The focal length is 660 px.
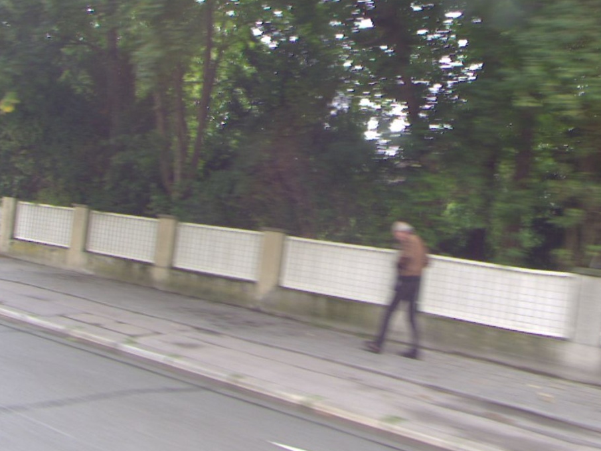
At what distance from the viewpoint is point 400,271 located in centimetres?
909

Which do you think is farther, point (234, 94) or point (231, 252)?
point (234, 94)

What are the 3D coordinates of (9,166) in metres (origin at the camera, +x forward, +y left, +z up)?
(16.99, 7.27, 1.41)

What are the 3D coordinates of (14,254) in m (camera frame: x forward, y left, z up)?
(16.69, 7.06, -0.70)

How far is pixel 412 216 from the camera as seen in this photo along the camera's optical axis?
10.7 m

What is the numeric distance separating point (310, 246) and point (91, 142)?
6.04 metres

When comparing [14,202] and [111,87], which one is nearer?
[111,87]

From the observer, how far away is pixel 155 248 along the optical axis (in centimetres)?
1416

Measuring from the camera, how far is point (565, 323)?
922cm

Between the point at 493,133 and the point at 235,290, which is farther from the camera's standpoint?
the point at 235,290

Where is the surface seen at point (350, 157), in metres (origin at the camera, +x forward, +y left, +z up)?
(11.18, -0.85, 1.12)

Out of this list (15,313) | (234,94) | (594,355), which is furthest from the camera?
(234,94)

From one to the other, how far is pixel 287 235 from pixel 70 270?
6.03m

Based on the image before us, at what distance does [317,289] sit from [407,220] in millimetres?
2018

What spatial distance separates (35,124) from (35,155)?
74 cm

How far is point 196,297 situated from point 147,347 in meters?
4.72

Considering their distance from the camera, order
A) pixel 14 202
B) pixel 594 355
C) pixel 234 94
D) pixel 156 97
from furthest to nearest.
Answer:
1. pixel 234 94
2. pixel 14 202
3. pixel 156 97
4. pixel 594 355

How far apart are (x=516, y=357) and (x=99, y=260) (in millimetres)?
9482

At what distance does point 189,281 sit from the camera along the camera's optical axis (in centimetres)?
1327

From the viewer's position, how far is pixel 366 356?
29.3 ft

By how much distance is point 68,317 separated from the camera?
9902mm

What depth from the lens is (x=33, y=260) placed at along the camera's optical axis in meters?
16.3

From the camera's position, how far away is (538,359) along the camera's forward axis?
9.17m
